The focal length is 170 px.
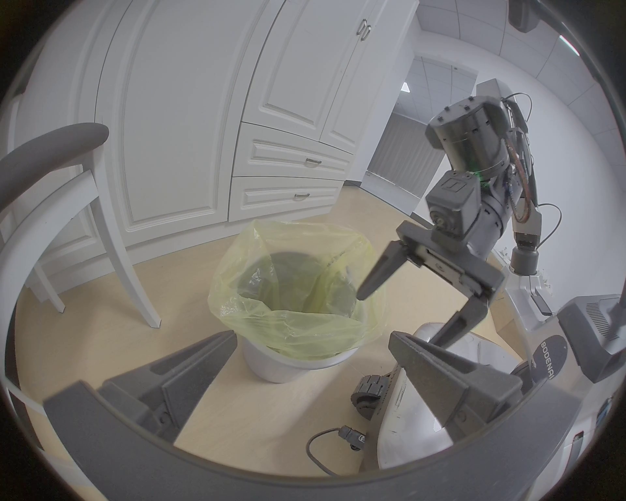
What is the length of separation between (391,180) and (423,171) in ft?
3.73

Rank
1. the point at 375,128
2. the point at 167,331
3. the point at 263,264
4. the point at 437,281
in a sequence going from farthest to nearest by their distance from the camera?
the point at 375,128, the point at 437,281, the point at 167,331, the point at 263,264

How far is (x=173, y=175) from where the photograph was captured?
1.197ft

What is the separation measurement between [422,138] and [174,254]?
21.934 feet

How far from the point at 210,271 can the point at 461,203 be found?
622 mm

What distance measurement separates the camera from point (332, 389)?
347 mm

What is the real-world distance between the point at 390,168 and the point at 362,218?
4.85 m

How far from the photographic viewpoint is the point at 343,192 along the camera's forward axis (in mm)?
1934

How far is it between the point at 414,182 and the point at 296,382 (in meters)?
6.16

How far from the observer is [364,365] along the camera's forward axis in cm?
42.3

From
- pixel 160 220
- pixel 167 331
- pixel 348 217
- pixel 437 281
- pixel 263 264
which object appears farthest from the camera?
pixel 348 217

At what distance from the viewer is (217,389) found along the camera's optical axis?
0.883 feet

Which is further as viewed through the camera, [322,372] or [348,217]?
[348,217]

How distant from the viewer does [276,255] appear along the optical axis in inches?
11.96

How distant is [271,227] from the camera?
0.30 meters

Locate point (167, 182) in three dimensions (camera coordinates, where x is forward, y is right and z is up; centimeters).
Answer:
(36.1, -40.7, 19.2)

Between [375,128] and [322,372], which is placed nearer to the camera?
[322,372]

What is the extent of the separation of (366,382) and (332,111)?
0.98m

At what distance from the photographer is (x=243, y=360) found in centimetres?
34.3

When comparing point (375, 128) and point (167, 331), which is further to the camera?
point (375, 128)

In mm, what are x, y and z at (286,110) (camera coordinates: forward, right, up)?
(487, -94, 496)

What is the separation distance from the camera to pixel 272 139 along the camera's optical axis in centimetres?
53.0

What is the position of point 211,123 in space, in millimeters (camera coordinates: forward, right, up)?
(352, -281, 352)
